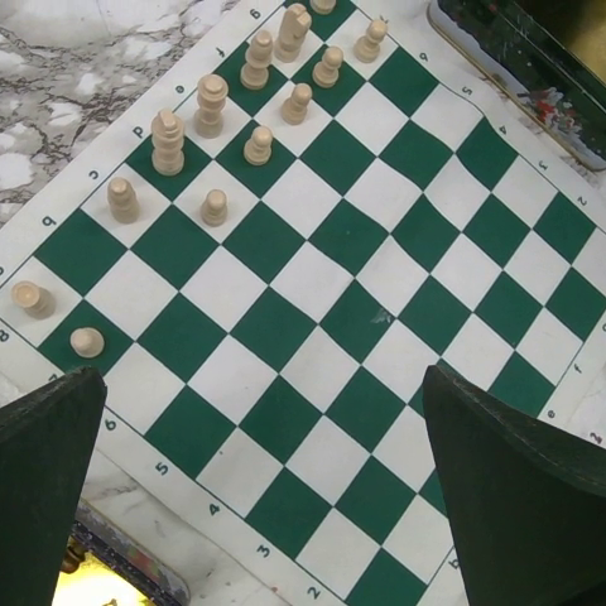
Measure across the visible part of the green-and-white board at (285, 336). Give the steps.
Real size ≈ 33.0 cm
Opposite edges: (156, 496), (486, 89)
Size in pixels = √((486 − 156)² + (496 − 89)²) = 524 px
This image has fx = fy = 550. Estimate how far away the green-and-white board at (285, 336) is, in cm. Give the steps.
Depth = focal length × real size / size in pixels = 550 × 33.0 / 524 = 34.6 cm
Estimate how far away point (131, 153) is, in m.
0.318
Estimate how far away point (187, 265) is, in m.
0.315
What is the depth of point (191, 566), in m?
0.293
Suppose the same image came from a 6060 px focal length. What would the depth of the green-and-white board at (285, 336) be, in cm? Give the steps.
Depth = focal length × real size / size in pixels = 6060 × 33.0 / 524 = 381.6 cm
